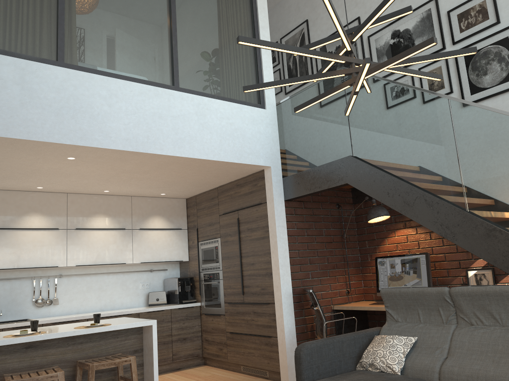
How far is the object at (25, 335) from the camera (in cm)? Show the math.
Edge pixels: (2, 337), (41, 333)
Physical size ≈ 30.6 cm
Size in pixels = √((41 - 2)² + (337 - 333)²) = 39 px
Focal length ≈ 440 px
Depth = focal length · physical size / size in pixels = 440 · 30.6 / 39 = 345.2 cm
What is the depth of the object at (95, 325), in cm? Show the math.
Edge pixels: (83, 326), (108, 324)
Physical size ≈ 20.6 cm
Size in pixels = √((108 - 83)² + (326 - 324)²) = 25 px
Depth = focal length · physical size / size in pixels = 440 · 20.6 / 25 = 362.6 cm
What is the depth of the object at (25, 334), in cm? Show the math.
Edge pixels: (12, 335), (38, 332)
Physical size ≈ 20.8 cm
Size in pixels = √((38 - 12)² + (335 - 332)²) = 26 px
Depth = focal length · physical size / size in pixels = 440 · 20.8 / 26 = 352.0 cm
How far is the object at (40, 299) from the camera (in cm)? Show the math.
Edge pixels: (40, 278), (40, 307)
Physical size ≈ 37.1 cm
Size in pixels = 307 - 278 = 29 px
Depth = focal length · physical size / size in pixels = 440 · 37.1 / 29 = 562.9 cm
